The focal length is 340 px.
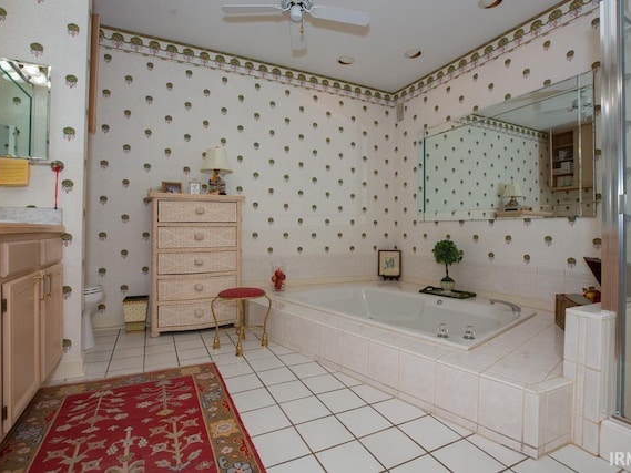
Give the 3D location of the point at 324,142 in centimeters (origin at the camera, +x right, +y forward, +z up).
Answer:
(10, 396, 111)

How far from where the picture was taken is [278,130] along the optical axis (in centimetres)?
372

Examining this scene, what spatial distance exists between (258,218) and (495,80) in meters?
2.63

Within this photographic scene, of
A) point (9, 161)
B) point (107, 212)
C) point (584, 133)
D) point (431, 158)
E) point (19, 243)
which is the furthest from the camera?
point (431, 158)

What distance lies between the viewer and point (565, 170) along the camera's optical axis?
2618 millimetres

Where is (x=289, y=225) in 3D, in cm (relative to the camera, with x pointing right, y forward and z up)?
(-29, 377, 12)

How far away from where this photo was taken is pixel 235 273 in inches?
123

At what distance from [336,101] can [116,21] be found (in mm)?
2300

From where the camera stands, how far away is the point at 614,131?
149cm

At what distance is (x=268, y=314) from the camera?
2861mm

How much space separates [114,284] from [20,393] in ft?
5.90

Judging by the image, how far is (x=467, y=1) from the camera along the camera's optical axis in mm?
2629

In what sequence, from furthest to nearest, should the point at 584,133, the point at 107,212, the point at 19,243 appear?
the point at 107,212
the point at 584,133
the point at 19,243

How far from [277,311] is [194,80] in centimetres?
243

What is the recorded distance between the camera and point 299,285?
372cm

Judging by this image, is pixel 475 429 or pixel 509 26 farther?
pixel 509 26

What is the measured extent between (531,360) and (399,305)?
5.28ft

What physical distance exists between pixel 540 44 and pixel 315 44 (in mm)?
1915

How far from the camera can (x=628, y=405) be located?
1475mm

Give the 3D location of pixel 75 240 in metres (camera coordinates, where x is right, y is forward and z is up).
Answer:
(-1.55, 2.13, -0.03)

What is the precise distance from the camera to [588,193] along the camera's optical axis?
250 cm

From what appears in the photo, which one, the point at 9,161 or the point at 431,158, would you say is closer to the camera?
the point at 9,161

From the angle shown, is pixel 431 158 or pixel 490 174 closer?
pixel 490 174
